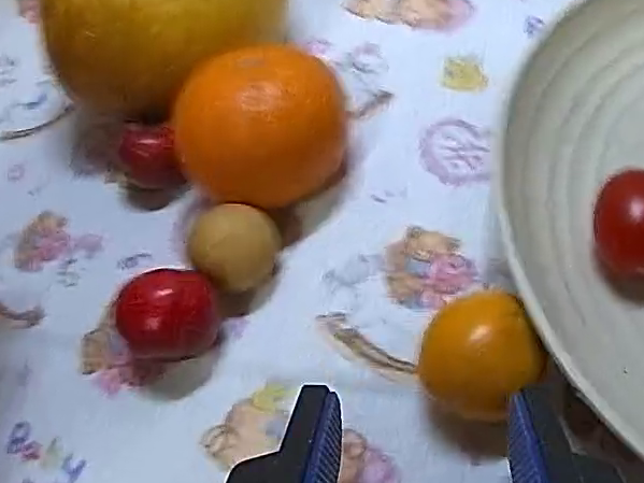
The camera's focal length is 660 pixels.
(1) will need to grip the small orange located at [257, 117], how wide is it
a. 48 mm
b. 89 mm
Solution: a
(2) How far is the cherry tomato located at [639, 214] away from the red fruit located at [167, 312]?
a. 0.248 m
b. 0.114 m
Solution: b
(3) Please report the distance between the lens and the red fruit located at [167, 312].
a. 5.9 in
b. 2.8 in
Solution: a
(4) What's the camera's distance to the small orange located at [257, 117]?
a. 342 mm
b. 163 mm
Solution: b
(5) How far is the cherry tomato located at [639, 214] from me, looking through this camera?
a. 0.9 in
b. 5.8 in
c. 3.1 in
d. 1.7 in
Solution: b
